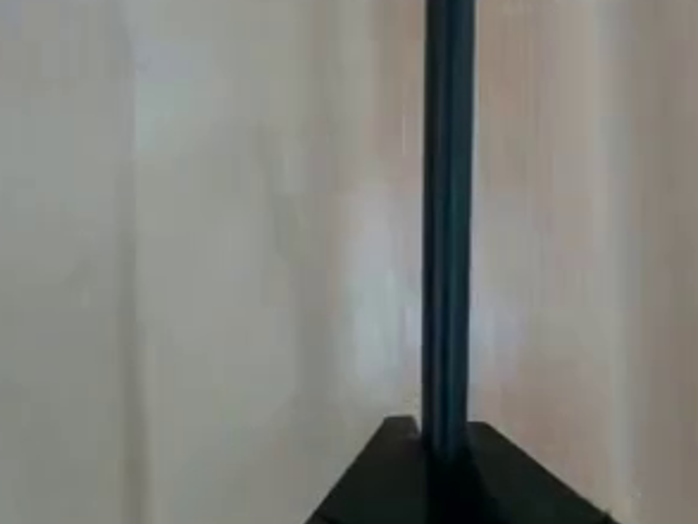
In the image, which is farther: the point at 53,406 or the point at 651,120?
the point at 651,120

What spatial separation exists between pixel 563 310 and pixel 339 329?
0.136ft

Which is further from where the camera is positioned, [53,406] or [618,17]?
[618,17]

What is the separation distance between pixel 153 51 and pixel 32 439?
0.07 meters

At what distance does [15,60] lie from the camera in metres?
0.13

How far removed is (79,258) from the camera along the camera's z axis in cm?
13.0

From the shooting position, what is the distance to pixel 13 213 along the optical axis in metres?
0.13

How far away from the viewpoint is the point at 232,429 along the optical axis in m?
0.13

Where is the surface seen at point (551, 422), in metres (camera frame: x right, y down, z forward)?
(0.037, 0.029, 0.138)

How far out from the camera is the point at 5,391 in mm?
126

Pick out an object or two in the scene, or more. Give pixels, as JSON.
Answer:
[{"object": "thin dark paintbrush", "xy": [441, 175]}]

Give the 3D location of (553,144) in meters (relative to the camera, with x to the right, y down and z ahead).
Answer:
(0.038, -0.022, 0.144)

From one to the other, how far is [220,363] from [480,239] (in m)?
0.05

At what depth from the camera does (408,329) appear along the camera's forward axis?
0.448 feet

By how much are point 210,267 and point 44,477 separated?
0.04 metres

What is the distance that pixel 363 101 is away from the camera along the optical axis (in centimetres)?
14.0

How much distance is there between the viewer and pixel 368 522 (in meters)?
0.07
